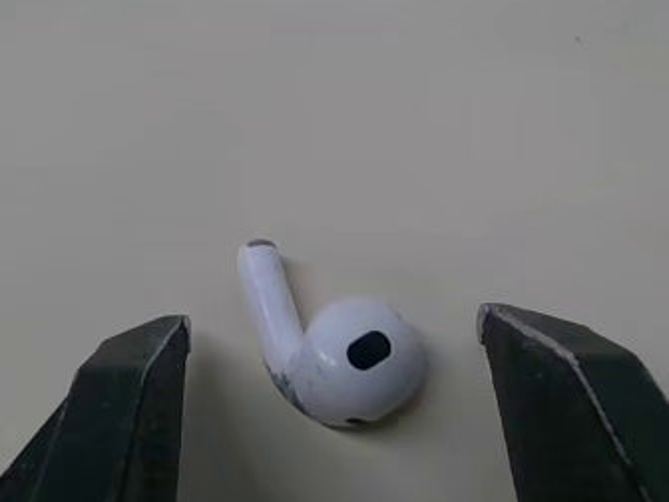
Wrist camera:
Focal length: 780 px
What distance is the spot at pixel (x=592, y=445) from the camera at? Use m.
0.071 m
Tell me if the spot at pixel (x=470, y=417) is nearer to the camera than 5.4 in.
yes
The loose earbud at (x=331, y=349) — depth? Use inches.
3.9 in
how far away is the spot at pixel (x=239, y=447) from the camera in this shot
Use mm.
99 mm
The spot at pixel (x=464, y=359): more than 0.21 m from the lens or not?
no
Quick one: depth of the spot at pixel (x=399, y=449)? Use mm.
99 mm
